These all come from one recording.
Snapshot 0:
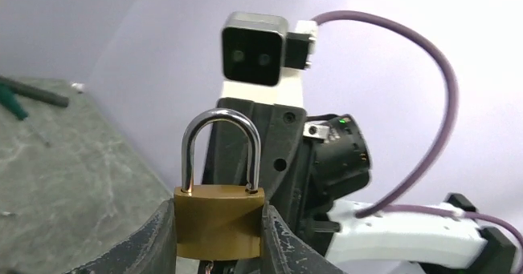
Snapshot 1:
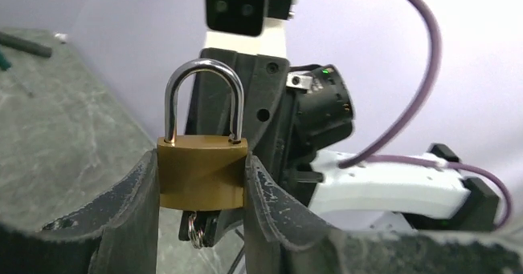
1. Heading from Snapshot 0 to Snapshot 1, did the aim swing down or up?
Down.
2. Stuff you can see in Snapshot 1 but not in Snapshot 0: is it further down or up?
Down.
